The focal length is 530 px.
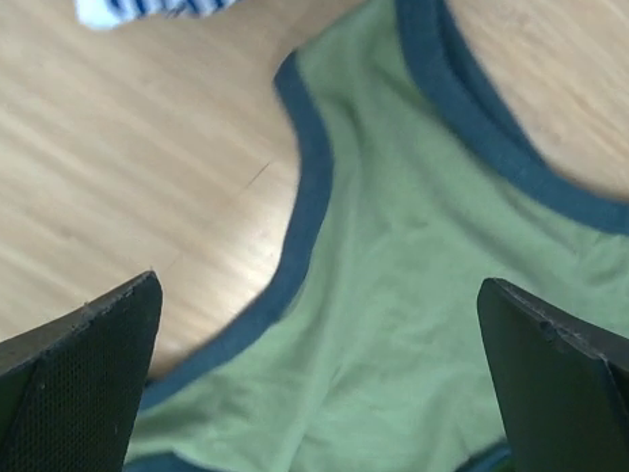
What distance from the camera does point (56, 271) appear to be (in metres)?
0.278

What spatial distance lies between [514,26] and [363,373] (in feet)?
0.640

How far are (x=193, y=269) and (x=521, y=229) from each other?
0.170m

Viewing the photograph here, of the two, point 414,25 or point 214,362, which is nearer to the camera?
point 414,25

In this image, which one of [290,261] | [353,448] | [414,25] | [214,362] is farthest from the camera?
[353,448]

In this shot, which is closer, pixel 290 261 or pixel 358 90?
pixel 358 90

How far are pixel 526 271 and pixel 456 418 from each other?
0.100m

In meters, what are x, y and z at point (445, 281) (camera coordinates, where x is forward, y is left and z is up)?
(0.279, -0.069, -0.024)

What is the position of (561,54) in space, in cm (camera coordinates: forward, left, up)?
(23.6, -11.3, 8.3)

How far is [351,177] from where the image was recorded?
0.847 feet

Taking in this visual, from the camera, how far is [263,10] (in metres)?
0.230

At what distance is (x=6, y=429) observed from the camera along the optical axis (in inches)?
3.11

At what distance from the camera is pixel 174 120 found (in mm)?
248

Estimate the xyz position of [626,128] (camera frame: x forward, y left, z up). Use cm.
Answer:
(24.8, -15.1, 5.2)

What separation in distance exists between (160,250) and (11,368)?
191mm

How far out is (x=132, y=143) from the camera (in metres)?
0.253

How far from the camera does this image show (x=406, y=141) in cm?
25.1

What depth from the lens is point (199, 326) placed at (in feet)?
0.952

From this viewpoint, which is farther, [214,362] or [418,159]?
[214,362]

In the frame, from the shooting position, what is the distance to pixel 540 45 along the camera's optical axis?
0.769 feet

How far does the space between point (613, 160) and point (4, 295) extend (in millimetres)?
317

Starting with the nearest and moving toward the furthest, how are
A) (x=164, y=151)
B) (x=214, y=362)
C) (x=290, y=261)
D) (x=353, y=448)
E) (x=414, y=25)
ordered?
1. (x=414, y=25)
2. (x=164, y=151)
3. (x=290, y=261)
4. (x=214, y=362)
5. (x=353, y=448)

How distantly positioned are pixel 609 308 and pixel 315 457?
19.1cm
